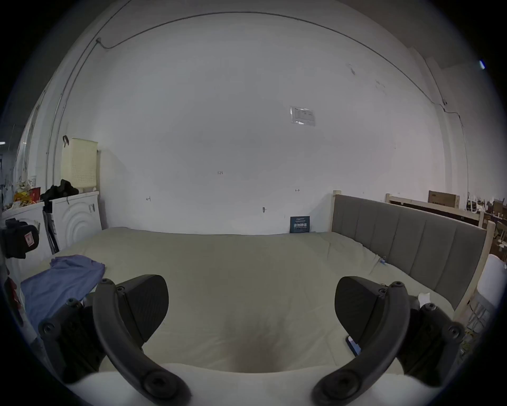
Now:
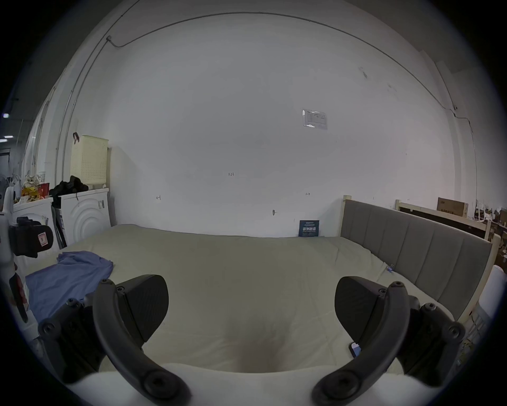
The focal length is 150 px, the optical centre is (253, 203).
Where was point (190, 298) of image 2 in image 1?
[183, 297]
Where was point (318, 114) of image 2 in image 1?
[306, 111]
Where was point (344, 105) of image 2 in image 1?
[332, 102]
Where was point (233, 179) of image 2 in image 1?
[223, 178]
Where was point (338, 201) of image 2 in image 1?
[328, 196]
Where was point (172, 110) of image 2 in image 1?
[161, 110]
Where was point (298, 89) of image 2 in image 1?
[286, 87]
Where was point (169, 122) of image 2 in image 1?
[158, 123]
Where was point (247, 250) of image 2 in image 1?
[239, 248]
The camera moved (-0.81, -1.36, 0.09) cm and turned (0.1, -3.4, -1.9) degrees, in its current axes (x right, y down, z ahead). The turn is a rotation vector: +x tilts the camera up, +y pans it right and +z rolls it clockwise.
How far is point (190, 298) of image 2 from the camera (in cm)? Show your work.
In image 1: (183, 297)
Lens distortion: too large to triangulate
Estimated depth ≈ 43.6 cm
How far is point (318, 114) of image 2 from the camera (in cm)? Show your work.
In image 1: (306, 111)
Lens distortion: too large to triangulate
Estimated depth ≈ 105.9 cm
